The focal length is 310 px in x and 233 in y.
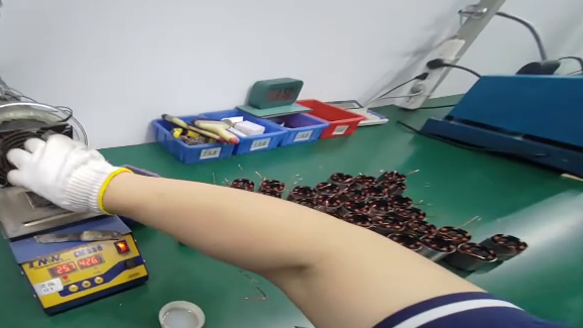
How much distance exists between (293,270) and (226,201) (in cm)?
7.6

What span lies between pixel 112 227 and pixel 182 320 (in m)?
0.170

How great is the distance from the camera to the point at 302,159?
0.876 m

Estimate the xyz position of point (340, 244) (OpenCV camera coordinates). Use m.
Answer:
(0.030, 0.061, 0.204)

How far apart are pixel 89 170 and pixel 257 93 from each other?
73.3 centimetres

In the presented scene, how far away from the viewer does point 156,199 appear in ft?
0.779

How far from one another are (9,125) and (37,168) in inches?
6.13

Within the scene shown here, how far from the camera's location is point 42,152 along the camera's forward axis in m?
0.264

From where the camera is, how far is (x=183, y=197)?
233 mm

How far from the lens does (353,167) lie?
0.916 metres

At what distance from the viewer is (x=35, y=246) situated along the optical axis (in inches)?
10.57

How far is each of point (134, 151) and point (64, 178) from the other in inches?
19.99

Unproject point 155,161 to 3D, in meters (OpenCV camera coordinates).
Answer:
(-0.284, -0.026, 0.696)

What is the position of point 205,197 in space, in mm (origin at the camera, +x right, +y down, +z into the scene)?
(-56, 27, 230)

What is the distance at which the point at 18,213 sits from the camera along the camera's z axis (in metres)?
0.296

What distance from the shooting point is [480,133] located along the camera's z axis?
112.1 cm

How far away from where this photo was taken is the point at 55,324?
25.5 centimetres
